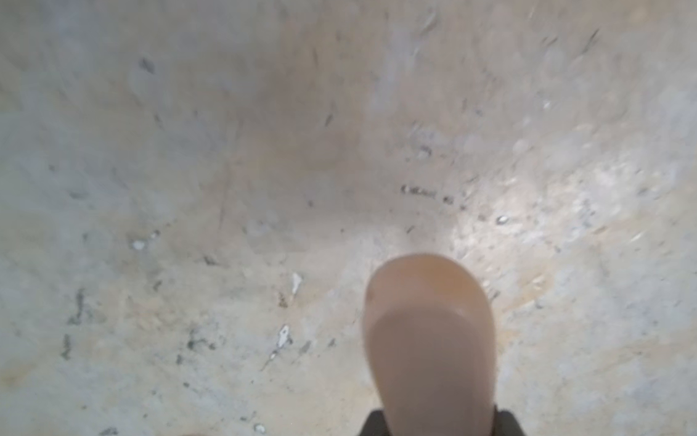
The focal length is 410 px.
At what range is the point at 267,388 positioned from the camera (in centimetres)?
16.4

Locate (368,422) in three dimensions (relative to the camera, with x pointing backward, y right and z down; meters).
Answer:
(-0.091, 0.005, 0.040)

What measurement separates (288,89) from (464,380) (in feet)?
0.267

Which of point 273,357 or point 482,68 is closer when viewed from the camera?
point 482,68

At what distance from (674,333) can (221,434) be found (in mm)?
174

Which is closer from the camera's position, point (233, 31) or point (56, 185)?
point (233, 31)

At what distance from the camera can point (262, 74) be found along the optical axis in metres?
0.115

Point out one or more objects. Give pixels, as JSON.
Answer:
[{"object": "held knife", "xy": [431, 346]}]

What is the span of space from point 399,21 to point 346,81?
0.067 feet

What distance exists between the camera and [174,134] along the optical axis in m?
0.125

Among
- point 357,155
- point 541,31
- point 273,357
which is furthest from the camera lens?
point 273,357

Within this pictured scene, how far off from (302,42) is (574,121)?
7.9 cm

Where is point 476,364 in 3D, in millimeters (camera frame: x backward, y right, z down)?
(-75, 24, 25)

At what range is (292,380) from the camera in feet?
0.527

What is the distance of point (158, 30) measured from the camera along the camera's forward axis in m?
0.113

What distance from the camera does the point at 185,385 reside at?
0.544 feet

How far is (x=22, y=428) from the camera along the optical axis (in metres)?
0.181

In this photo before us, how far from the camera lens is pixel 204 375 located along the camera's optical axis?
16.3 cm
